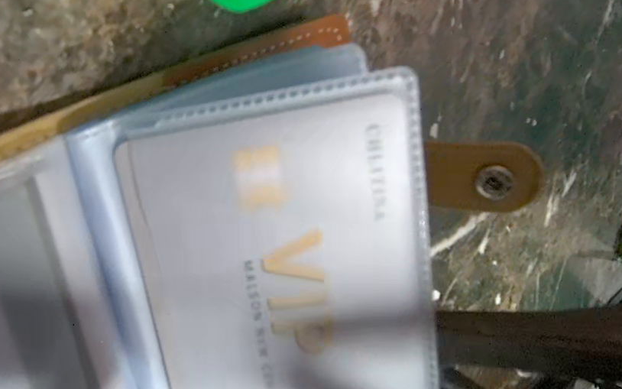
distance from camera to pixel column 402, row 383?
Answer:
About 11.9 cm.
I need to know if pixel column 392, row 1 is closer than 30 cm to the camera. Write 1 for yes and 0 for no.
Answer:
1
Report the depth value at pixel column 180, row 277.
Answer:
About 10.4 cm.
